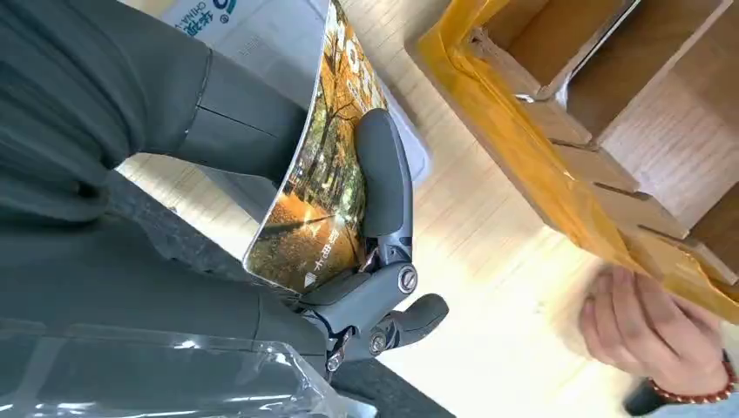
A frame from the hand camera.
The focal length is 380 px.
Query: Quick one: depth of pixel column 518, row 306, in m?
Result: 0.285 m.
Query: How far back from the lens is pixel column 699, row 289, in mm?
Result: 159 mm.
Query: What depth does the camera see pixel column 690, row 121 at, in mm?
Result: 185 mm.
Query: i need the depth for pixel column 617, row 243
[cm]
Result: 18.6 cm.
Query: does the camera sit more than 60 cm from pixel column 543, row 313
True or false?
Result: False.
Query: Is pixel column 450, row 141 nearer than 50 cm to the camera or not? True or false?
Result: True.
